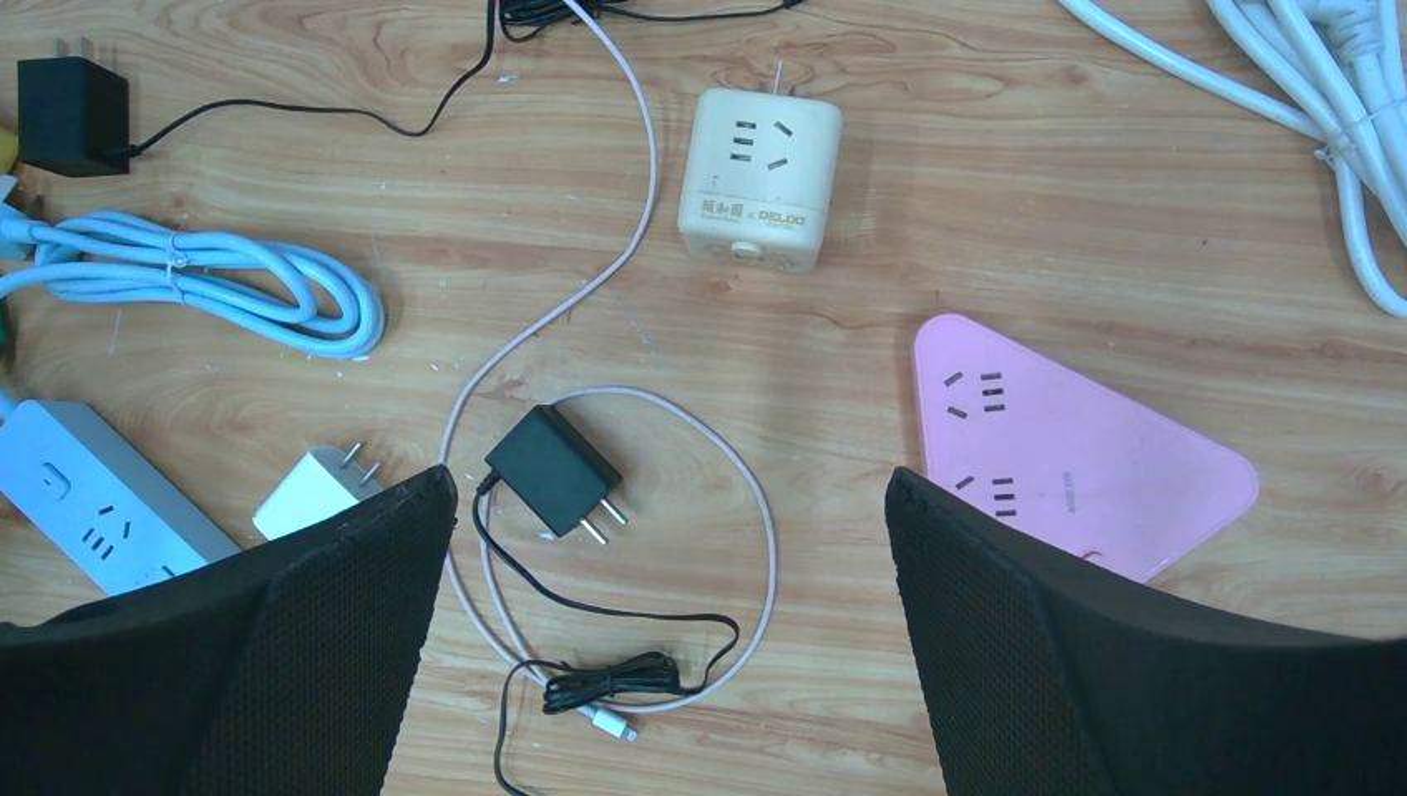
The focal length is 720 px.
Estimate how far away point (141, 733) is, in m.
0.07
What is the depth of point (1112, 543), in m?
0.27
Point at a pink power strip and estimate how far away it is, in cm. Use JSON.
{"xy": [1057, 455], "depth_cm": 27.5}
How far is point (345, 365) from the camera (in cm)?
34.4
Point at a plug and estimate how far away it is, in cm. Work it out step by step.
Position in the image: (545, 460)
Edge pixels: (534, 511), (597, 449)
Apparent span = sqrt((597 - 534)**2 + (511 - 449)**2) = 88 px
True span ~ 3.8 cm
Depth = focal length * true span / apparent span = 720 * 3.8 / 88 = 31.1 cm
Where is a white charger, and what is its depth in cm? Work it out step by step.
Position in the image: (764, 148)
Edge pixels: (688, 155), (834, 180)
Apparent span = sqrt((834 - 688)**2 + (180 - 155)**2) = 148 px
True span ~ 5.6 cm
Depth = focal length * true span / apparent span = 720 * 5.6 / 148 = 27.2 cm
